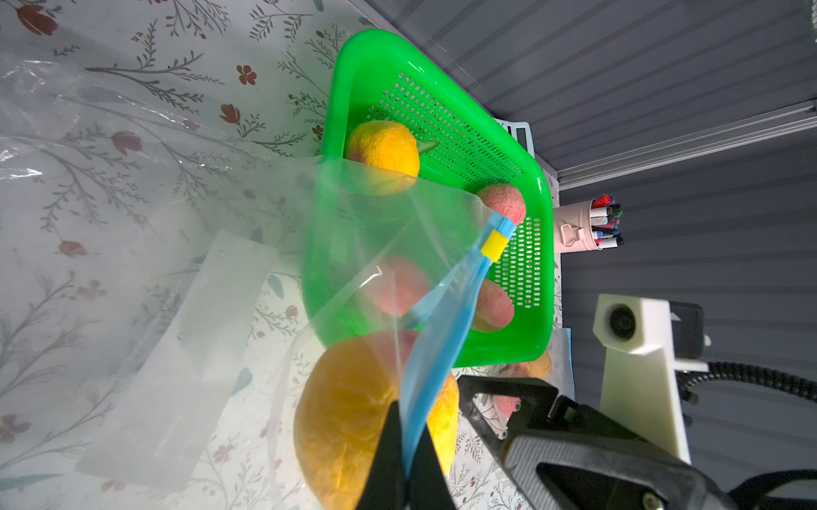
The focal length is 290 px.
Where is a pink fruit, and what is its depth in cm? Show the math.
Pixel: (500, 197)
Opposite edges: (486, 187), (526, 213)
Span in pixels = sqrt((526 - 486)^2 + (213 - 187)^2) = 48 px
True span: about 6.7 cm
Distance = focal length * true span / span in pixels = 290 * 6.7 / 48 = 40.5 cm
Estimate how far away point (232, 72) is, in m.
0.246
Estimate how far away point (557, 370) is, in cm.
63.2
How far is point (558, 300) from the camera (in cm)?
66.8
